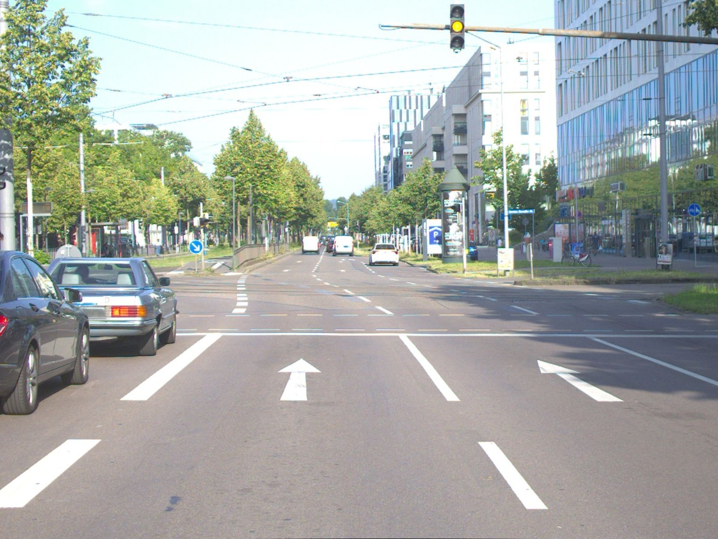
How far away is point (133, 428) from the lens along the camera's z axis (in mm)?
12573

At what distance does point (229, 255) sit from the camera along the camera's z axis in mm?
67471

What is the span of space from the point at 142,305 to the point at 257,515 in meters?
10.7

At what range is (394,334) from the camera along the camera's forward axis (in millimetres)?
24819

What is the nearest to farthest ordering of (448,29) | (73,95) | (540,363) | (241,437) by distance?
(241,437) → (540,363) → (448,29) → (73,95)

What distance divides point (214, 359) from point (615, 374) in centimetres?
507

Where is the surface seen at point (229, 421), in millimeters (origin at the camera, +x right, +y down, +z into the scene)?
(-1089, 1266, 12954)

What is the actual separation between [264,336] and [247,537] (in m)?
16.4

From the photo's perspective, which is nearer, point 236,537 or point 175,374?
point 236,537

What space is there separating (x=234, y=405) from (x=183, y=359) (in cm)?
534

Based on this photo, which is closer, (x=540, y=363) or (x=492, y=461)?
(x=492, y=461)

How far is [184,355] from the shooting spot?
800 inches

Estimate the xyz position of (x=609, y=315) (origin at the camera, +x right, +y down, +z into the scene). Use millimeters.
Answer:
(4974, 896, 30428)

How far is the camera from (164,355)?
787 inches

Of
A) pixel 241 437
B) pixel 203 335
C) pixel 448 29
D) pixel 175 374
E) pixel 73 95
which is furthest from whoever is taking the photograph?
pixel 73 95

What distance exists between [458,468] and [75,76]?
2368 cm

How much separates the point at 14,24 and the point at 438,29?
10.5 m

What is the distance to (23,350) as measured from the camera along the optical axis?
12734 millimetres

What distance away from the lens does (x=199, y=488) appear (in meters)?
9.60

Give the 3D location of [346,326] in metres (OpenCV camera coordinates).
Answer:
(-0.22, 1.00, 26.90)

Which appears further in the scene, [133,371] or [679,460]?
[133,371]

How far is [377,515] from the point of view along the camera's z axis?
340 inches

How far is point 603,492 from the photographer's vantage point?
31.2 ft
